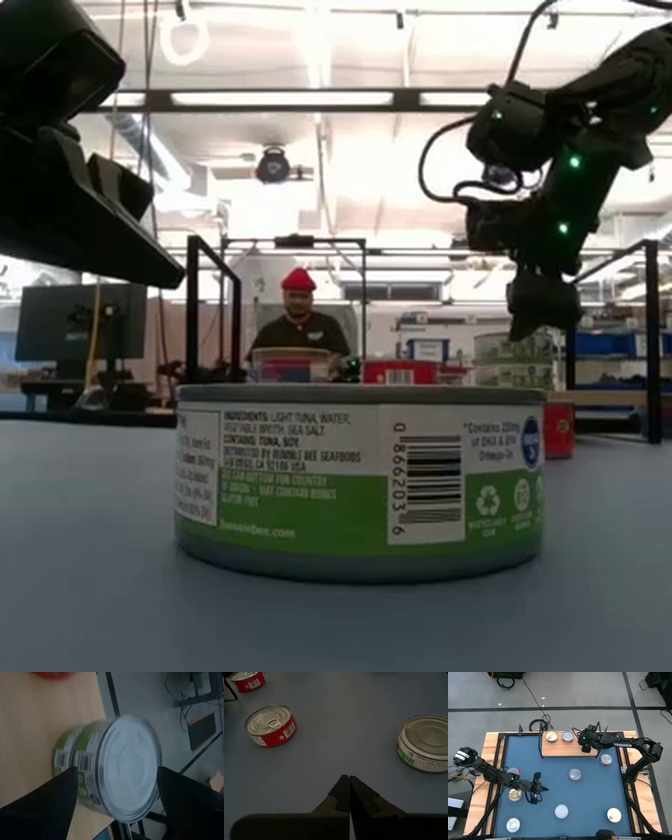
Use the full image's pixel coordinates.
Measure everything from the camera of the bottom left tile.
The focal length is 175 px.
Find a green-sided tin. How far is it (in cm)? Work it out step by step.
Position in the image: (110, 773)
Endpoints: (102, 813), (111, 720)
Size in pixels = sqrt((111 - 102)**2 + (813 - 720)**2) = 93 px
True size ~ 7.0 cm
Depth = focal length * true size / size in pixels = 175 * 7.0 / 93 = 13.2 cm
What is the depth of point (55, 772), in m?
0.153
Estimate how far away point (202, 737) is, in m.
2.794
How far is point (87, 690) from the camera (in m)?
0.191
